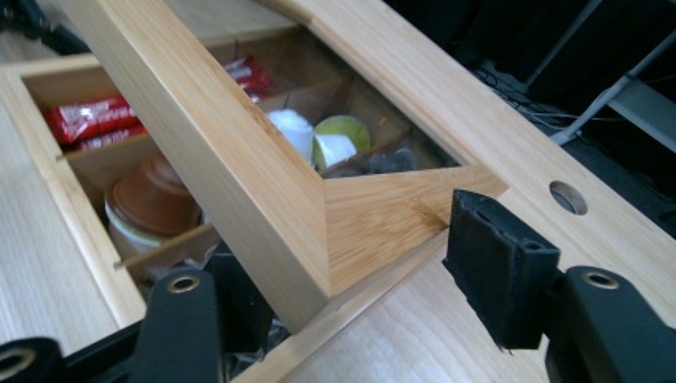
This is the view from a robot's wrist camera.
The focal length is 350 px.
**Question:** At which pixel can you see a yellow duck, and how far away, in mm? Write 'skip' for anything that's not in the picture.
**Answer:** skip

